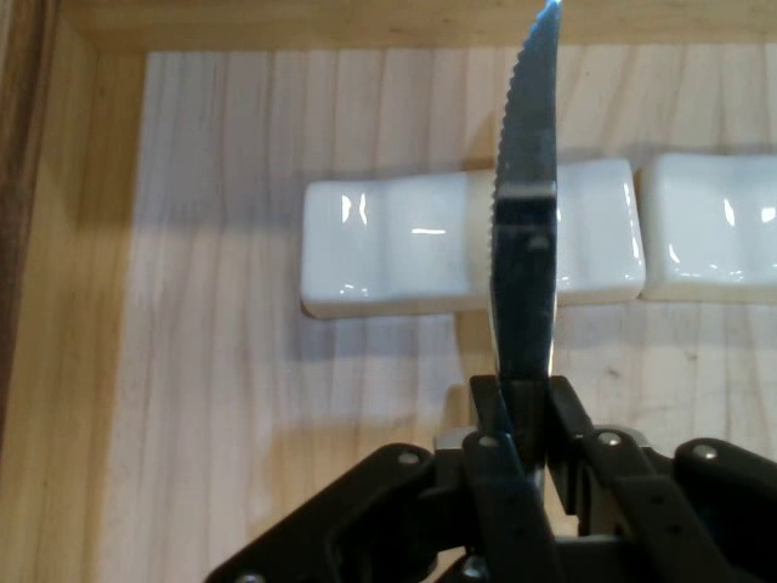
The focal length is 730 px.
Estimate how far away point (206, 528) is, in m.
0.24
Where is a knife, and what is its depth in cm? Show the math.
Pixel: (525, 188)
Endpoints: (491, 234), (555, 235)
Size in the image = √((555 − 491)² + (235 − 234)²) = 64 px
Actual size ≈ 1.3 cm
Distance = focal length × actual size ÷ size in the image = 730 × 1.3 ÷ 64 = 14.8 cm
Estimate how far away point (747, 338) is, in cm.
23.0
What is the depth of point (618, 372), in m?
0.23
